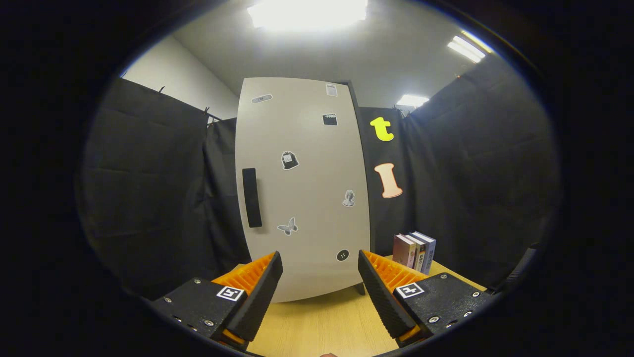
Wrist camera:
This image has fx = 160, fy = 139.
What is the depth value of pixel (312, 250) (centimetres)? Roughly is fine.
35 cm.
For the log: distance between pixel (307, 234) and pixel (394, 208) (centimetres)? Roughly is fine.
98 cm.
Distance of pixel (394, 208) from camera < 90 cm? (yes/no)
No.
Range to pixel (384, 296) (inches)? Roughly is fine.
3 in.
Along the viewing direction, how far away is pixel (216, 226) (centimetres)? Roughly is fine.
94 cm.
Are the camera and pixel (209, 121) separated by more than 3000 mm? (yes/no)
No.
